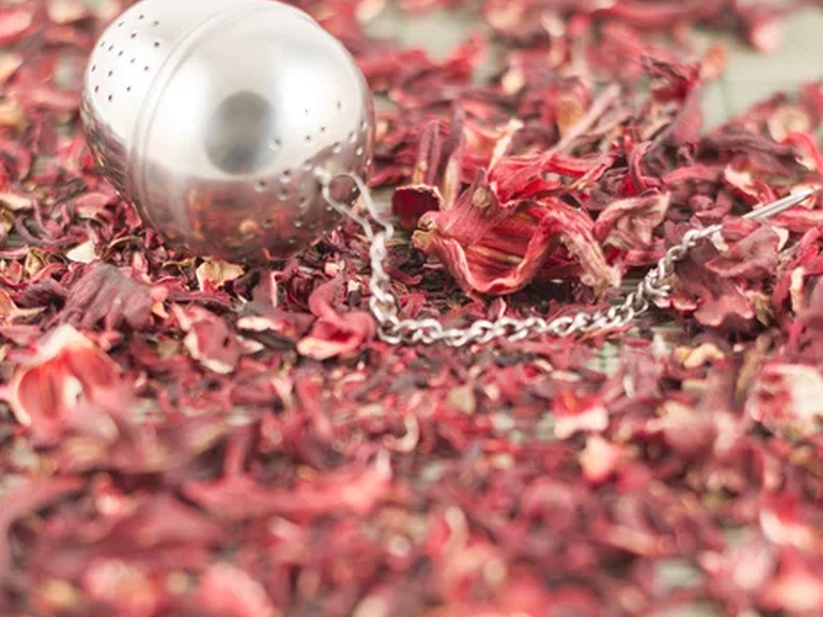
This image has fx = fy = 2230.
Operator: To grasp the stainless steel infuser ball at pixel (225, 120), what opening width is needed in centimeters?
Robot: approx. 4.6 centimeters
Operator: How much jaw opening does the dried hibiscus petal at pixel (58, 378) require in centimeters?
Robot: approx. 1.1 centimeters
